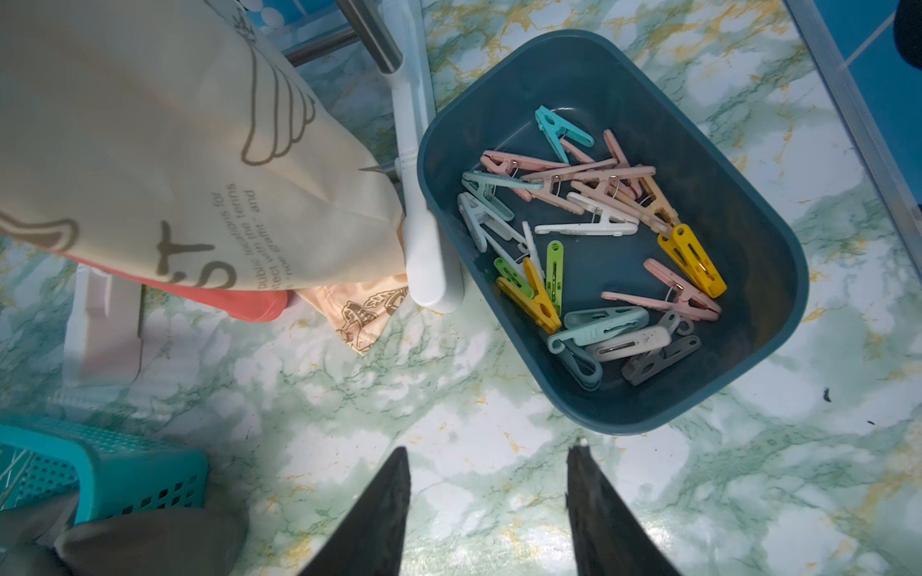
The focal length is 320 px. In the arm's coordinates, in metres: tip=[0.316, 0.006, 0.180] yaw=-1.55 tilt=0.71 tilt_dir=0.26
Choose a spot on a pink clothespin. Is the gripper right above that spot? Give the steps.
Pink clothespin: at (693, 305)
Going straight down, the gripper lands at: (522, 398)
Offset right in the picture ≈ 0.124 m
Offset up in the picture ≈ 0.065 m
Picture right, in the arm's axes = (cos(yaw), sin(yaw)) = (cos(-1.55), sin(-1.55)) = (0.021, -1.000)
Picture up, in the arm's axes = (-sin(yaw), cos(yaw)) = (1.000, 0.021)
Move = offset right · picture right + offset up · picture up = 0.124 · (0.021, -1.000) + 0.065 · (1.000, 0.021) = (0.068, -0.123) m
Goal = tip + move = (0.316, 0.006) + (0.068, -0.123) = (0.384, -0.117) m
Distance to move = √(0.068² + (-0.123)²) = 0.141 m
Lined up (within 0.02 m)? 0.141 ≥ 0.02, so no
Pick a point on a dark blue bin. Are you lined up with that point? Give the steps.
Dark blue bin: at (568, 70)
Going straight down, the gripper lands at: (522, 398)
Offset right in the picture ≈ 0.044 m
Offset up in the picture ≈ 0.242 m
Picture right, in the arm's axes = (cos(yaw), sin(yaw)) = (cos(-1.55), sin(-1.55)) = (0.021, -1.000)
Picture up, in the arm's axes = (-sin(yaw), cos(yaw)) = (1.000, 0.021)
Move = offset right · picture right + offset up · picture up = 0.044 · (0.021, -1.000) + 0.242 · (1.000, 0.021) = (0.243, -0.039) m
Goal = tip + move = (0.316, 0.006) + (0.243, -0.039) = (0.559, -0.033) m
Distance to move = √(0.243² + (-0.039)²) = 0.246 m
Lined up (within 0.02 m)? 0.246 ≥ 0.02, so no
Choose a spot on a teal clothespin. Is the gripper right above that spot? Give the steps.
Teal clothespin: at (555, 126)
Going straight down, the gripper lands at: (522, 398)
Offset right in the picture ≈ 0.032 m
Offset up in the picture ≈ 0.204 m
Picture right, in the arm's axes = (cos(yaw), sin(yaw)) = (cos(-1.55), sin(-1.55)) = (0.021, -1.000)
Picture up, in the arm's axes = (-sin(yaw), cos(yaw)) = (1.000, 0.021)
Move = offset right · picture right + offset up · picture up = 0.032 · (0.021, -1.000) + 0.204 · (1.000, 0.021) = (0.205, -0.028) m
Goal = tip + move = (0.316, 0.006) + (0.205, -0.028) = (0.521, -0.022) m
Distance to move = √(0.205² + (-0.028)²) = 0.207 m
Lined up (within 0.02 m)? 0.207 ≥ 0.02, so no
